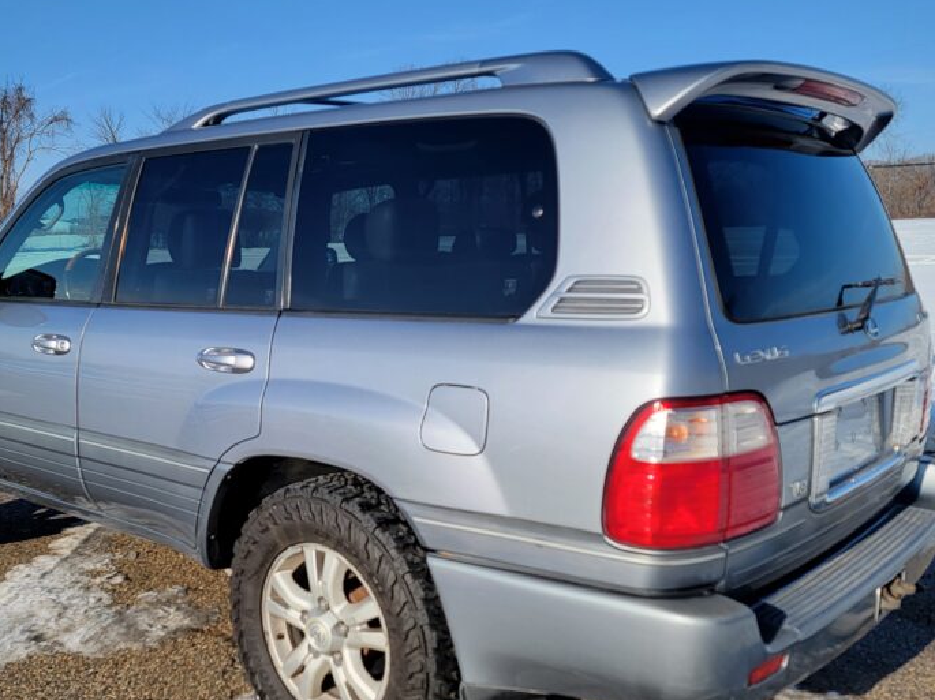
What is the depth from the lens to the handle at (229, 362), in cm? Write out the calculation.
Opposite edges: (197, 357), (255, 363)
Physical size across the view ≈ 16.2 cm
Size in pixels = √((255 − 197)² + (363 − 357)²) = 58 px
Focal length ≈ 970 px
Distance from the camera = focal length × physical size / size in pixels = 970 × 16.2 / 58 = 270.9 cm
